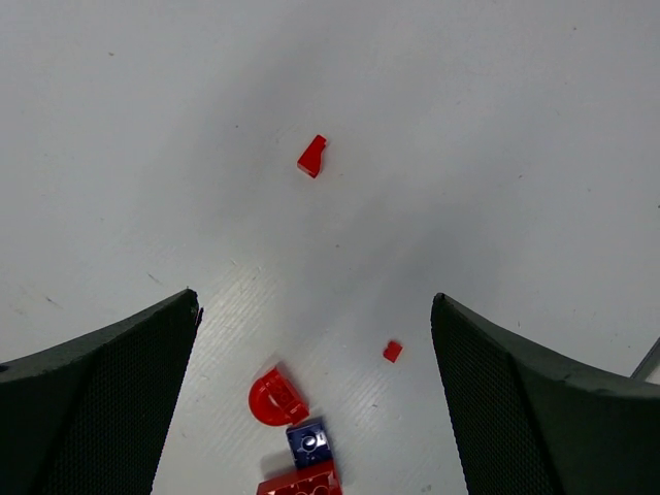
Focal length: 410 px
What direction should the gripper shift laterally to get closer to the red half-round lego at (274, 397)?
left

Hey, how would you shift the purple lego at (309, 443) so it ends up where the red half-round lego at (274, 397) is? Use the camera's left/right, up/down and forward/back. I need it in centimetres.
left by 2.9 centimeters, up by 3.9 centimeters, back by 0.2 centimeters

